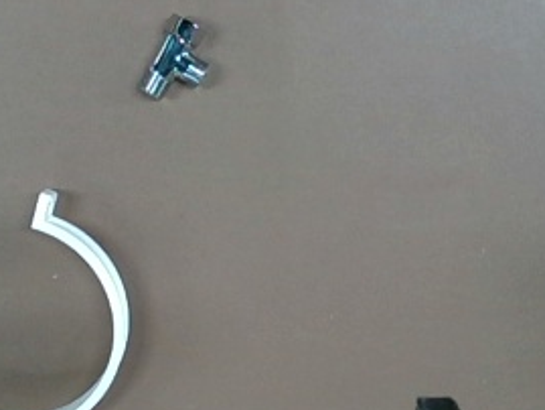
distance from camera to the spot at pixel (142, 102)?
I'd say 54.4 cm.
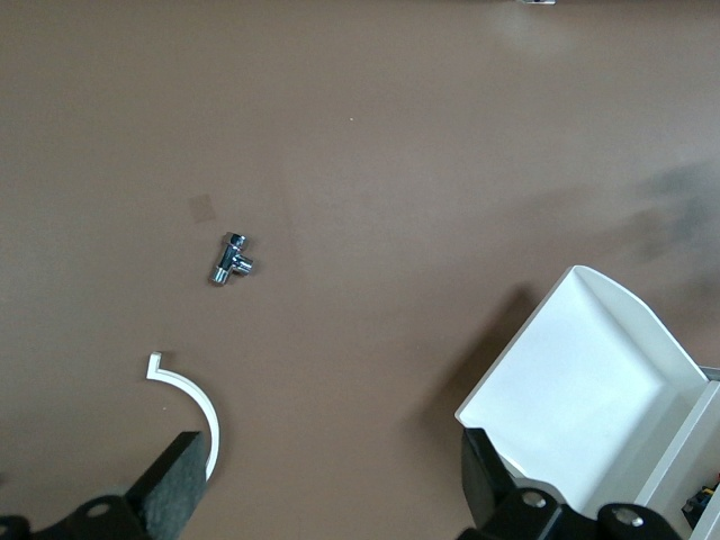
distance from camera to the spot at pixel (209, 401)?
I'd say 48.7 cm.
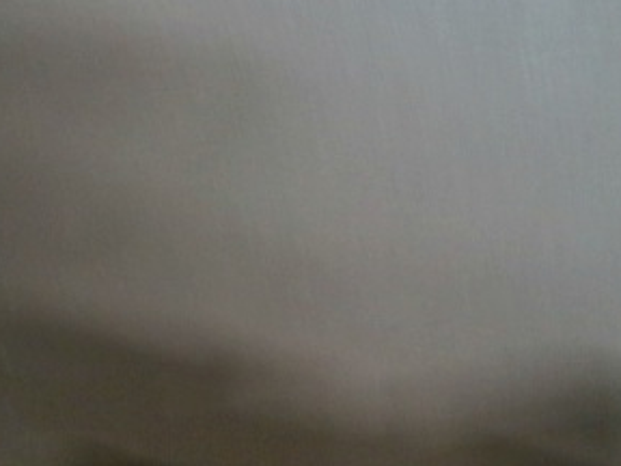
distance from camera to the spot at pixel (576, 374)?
I'd say 20.8 cm.
